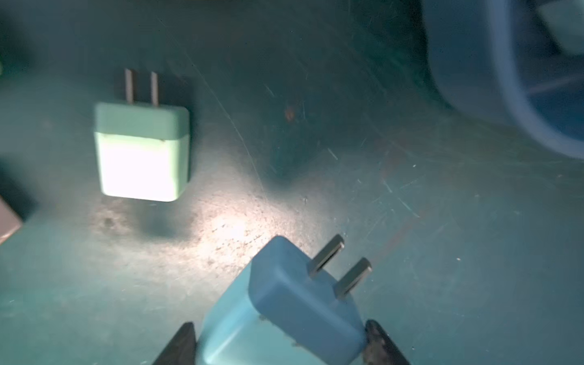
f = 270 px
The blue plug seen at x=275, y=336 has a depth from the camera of 0.08 m.
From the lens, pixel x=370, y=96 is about 0.16 m away.
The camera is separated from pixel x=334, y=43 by 0.16 m.
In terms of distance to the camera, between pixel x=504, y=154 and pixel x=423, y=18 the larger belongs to pixel x=504, y=154.
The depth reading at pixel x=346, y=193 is 0.18 m.
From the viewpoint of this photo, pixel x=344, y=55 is 0.16 m away.
